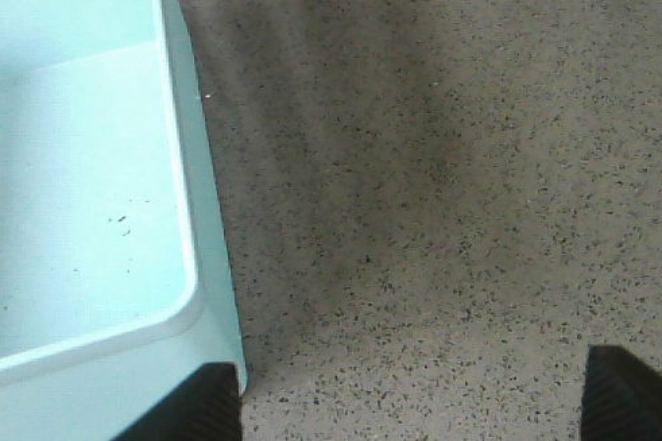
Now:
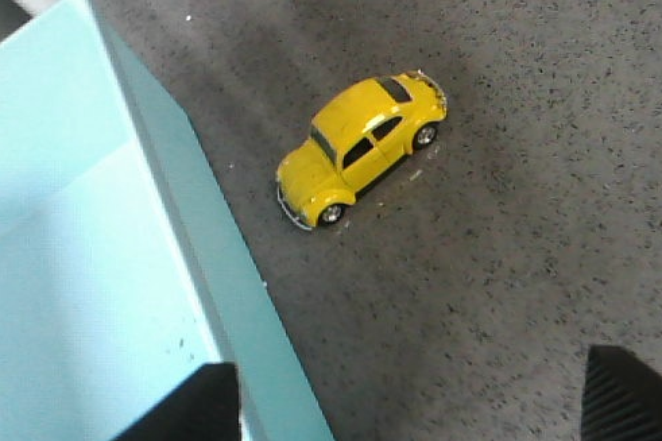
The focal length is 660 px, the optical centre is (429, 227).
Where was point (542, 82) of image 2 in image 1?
[501, 110]
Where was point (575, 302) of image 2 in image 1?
[474, 280]
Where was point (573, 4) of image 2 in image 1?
[544, 60]
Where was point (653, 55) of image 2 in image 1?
[595, 115]
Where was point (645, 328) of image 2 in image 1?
[526, 314]
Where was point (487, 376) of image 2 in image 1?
[381, 318]
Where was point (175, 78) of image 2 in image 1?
[181, 12]
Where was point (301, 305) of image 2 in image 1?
[233, 223]
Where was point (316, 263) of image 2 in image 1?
[259, 193]
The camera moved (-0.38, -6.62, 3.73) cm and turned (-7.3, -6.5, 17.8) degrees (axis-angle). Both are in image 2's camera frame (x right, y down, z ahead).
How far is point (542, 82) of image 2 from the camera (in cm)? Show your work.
In image 1: (501, 110)
Lens distortion: small
Corrected for the turn = (501, 110) rotated by (7.3, 6.5, -17.8) degrees = (526, -10)
Shift in y = -10 - 82 = -92 px
Pixels from centre = -10 - 227 = -237 px
Depth = (focal length · move down - pixels from centre · move ahead) / shift = (660 · (-6.62) - (-237) · 3.73) / (-92) = (-4369.2 - (-884.01)) / (-92) = -3485.19 / (-92) = 37.9 cm
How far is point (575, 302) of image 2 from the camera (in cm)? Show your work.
In image 1: (474, 280)
Lens distortion: small
Corrected for the turn = (474, 280) rotated by (7.3, 6.5, -17.8) degrees = (550, 169)
Shift in y = 169 - 302 = -133 px
Pixels from centre = 169 - 227 = -58 px
Depth = (focal length · move down - pixels from centre · move ahead) / shift = (660 · (-6.62) - (-58) · 3.73) / (-133) = (-4369.2 - (-216.34)) / (-133) = -4152.86 / (-133) = 31.2 cm
